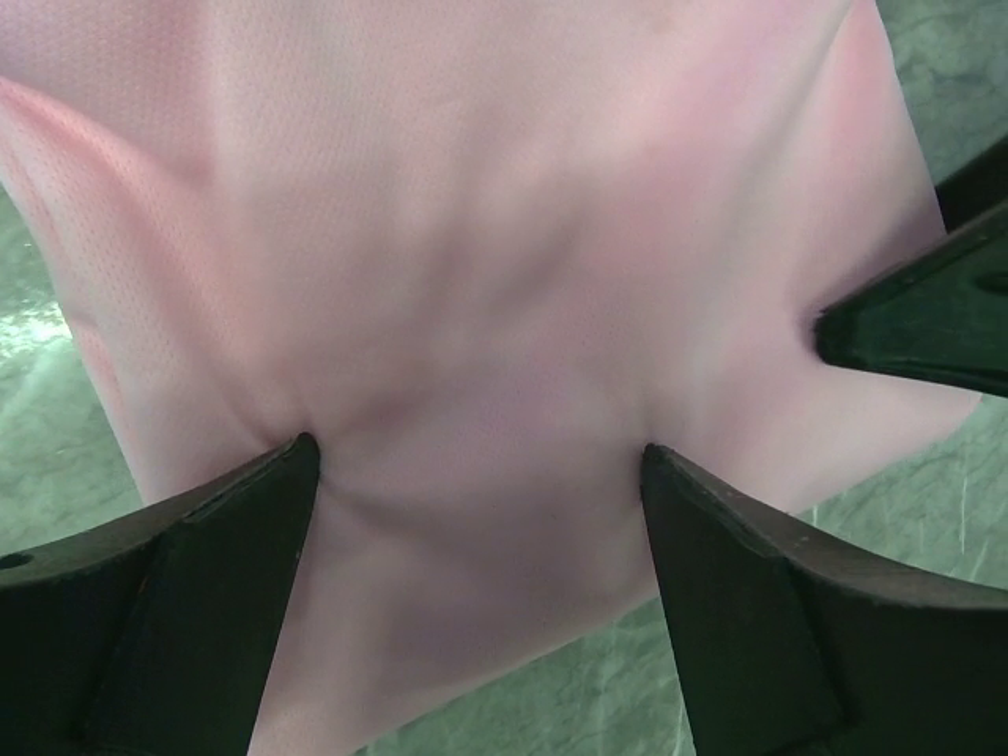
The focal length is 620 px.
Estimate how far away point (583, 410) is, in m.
0.159
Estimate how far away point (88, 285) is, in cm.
12.3
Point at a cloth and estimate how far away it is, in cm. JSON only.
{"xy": [492, 244], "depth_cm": 14.9}
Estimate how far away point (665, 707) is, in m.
0.202
